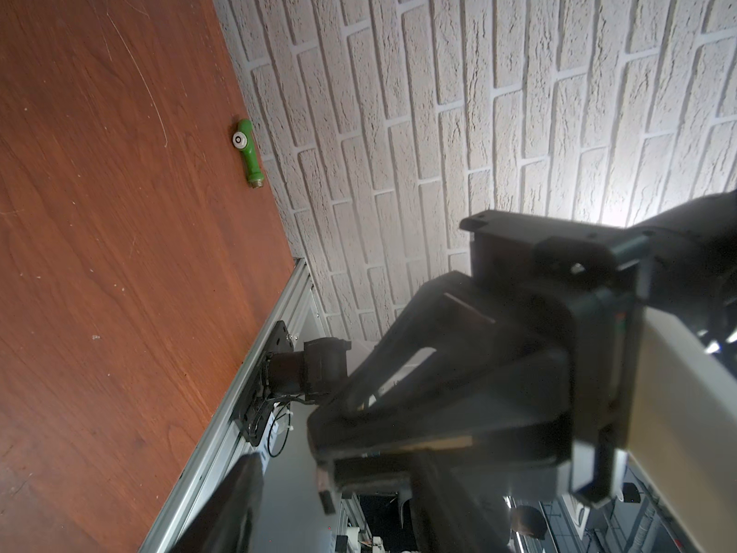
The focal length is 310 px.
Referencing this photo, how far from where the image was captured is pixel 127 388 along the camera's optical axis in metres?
0.250

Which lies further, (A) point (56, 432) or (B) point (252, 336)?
(B) point (252, 336)

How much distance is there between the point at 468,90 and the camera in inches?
21.35

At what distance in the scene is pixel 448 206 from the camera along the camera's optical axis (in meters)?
0.635

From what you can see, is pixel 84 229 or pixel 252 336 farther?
pixel 252 336

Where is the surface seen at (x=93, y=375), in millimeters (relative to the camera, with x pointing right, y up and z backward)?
(-218, -73, -223)

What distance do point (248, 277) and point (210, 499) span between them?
43.2cm

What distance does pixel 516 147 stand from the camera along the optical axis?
578 millimetres

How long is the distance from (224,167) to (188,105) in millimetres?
82

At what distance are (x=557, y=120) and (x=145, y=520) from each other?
0.738 m

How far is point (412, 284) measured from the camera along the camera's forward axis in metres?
0.724

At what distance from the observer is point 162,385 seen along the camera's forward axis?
28.6 cm

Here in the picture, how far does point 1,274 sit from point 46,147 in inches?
3.79

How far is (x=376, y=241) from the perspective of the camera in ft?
2.239

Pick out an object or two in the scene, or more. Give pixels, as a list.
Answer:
- wireless mouse receiver (326,496)

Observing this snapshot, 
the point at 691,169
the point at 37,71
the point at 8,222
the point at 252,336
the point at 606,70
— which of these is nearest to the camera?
the point at 8,222

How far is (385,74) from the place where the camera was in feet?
1.770

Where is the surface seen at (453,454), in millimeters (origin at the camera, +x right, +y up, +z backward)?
(30, -60, -113)
